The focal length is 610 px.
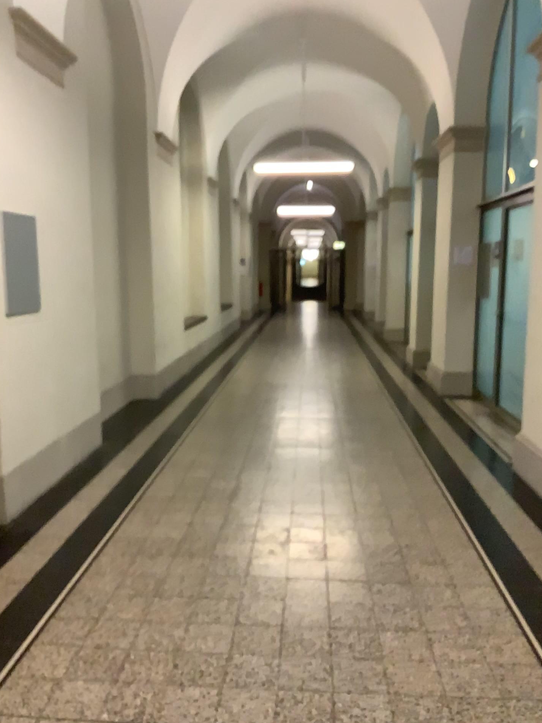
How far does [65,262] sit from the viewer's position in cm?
442

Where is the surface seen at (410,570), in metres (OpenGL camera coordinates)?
(0.70, -1.05, -3.12)

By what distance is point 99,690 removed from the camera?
7.35 ft

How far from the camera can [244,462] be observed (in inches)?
187

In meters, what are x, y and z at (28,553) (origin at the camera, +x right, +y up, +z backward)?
(-1.29, -1.02, -3.27)

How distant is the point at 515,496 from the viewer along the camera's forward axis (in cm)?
407

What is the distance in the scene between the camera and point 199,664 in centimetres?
238

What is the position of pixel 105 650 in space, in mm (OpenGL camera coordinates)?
(-660, -1151, -2461)

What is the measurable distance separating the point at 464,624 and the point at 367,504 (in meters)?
1.34

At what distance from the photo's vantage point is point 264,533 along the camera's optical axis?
11.6ft

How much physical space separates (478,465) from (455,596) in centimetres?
197

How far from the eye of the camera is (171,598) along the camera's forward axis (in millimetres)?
2834

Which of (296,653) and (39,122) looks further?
(39,122)

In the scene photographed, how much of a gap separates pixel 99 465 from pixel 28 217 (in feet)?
6.26

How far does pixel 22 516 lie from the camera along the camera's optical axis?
3779mm

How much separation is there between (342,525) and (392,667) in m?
1.31

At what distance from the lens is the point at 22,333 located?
3.79 metres

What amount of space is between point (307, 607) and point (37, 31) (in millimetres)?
3779

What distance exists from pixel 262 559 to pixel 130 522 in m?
0.91
